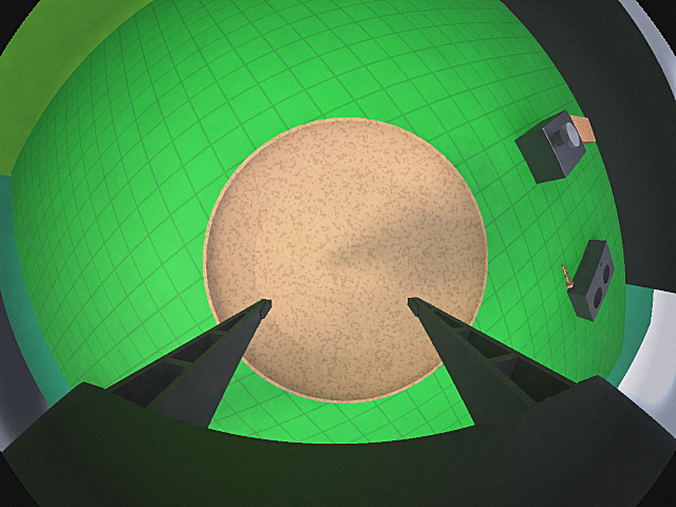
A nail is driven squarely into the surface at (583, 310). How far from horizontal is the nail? about 1°
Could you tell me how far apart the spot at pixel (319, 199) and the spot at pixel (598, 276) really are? about 38.3 cm
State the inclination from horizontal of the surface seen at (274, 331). about 22°
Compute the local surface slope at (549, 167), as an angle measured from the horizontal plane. about 90°
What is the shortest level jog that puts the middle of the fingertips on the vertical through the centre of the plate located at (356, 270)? about 2.1 cm
